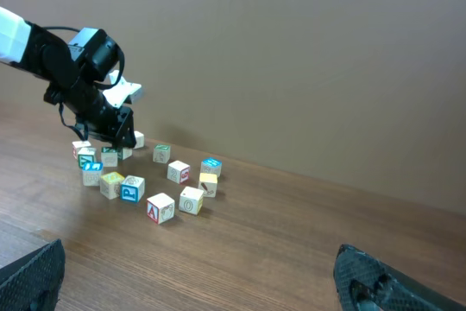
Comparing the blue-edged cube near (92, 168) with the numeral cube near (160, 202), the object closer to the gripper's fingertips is the numeral cube.
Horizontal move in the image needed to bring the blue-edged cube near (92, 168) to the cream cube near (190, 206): right.
